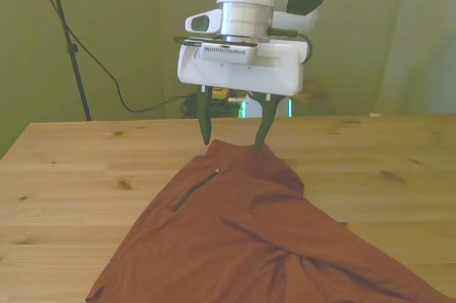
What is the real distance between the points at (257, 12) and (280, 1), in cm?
10.2
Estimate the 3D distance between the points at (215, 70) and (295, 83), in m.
0.127
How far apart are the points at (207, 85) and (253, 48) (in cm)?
9.7
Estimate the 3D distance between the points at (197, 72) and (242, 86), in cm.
7.9
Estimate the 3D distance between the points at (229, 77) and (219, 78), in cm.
1.6
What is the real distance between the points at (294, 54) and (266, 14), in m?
0.071
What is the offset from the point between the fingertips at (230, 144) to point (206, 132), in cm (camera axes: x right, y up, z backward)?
-3.9, 2.0, -0.1
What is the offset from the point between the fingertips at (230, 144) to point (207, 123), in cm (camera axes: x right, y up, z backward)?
-3.7, 3.5, 0.3
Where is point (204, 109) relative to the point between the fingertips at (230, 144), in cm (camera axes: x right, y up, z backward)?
-4.2, 5.9, 0.7
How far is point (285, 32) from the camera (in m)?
0.590
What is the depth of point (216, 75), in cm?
63.1
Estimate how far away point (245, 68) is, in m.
0.611
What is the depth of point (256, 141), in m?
0.635
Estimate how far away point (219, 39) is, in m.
0.617
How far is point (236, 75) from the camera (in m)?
0.619
